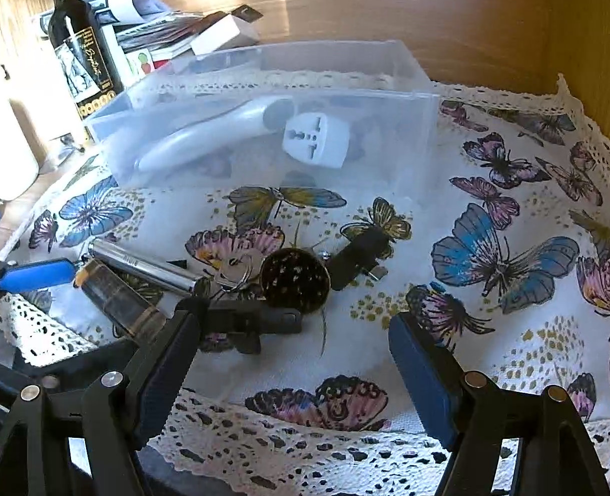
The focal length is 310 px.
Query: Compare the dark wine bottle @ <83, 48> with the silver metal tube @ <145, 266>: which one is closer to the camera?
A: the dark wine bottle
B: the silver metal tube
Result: B: the silver metal tube
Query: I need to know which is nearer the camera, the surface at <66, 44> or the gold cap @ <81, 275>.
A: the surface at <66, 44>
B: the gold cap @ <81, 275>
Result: B: the gold cap @ <81, 275>
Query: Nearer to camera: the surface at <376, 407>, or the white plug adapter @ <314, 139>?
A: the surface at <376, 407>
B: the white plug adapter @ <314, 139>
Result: A: the surface at <376, 407>
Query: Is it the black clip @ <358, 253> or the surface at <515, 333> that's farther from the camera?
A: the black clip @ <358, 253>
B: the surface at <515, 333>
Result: A: the black clip @ <358, 253>
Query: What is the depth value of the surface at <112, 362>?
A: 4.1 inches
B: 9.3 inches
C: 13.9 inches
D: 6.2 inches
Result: A: 4.1 inches
